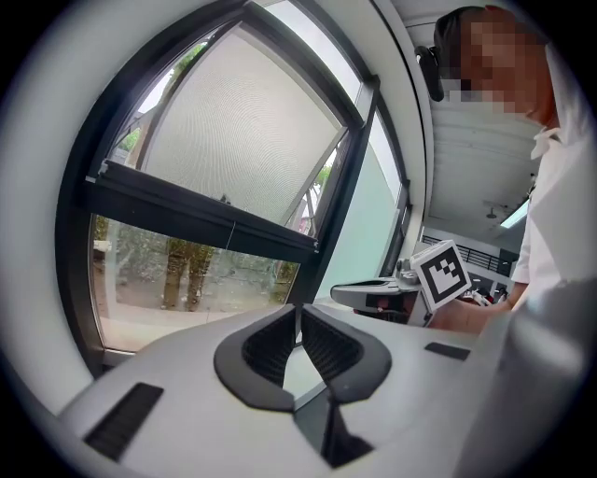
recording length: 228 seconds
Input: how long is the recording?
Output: 228 seconds
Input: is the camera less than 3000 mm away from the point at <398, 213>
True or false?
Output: true
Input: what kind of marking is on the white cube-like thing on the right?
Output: a black and white square marker pattern
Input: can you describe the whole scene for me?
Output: it's an indoor space seen through a round fisheye lens, with a pale gripper and its black jaws in front. a big window with dark frames fills the left side, and some plants and ground are visible outside. on the right there's a person in a white shirt near a device with a black and white marker, under a white ceiling with a light.
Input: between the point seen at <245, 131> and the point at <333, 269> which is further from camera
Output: the point at <333, 269>
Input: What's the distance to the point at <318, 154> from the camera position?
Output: 763 mm
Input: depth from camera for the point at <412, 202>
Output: 2404 mm
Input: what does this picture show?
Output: a fisheye view from a gripper with dark jaws, looking toward a black-framed window with a person in a white shirt off to the right.
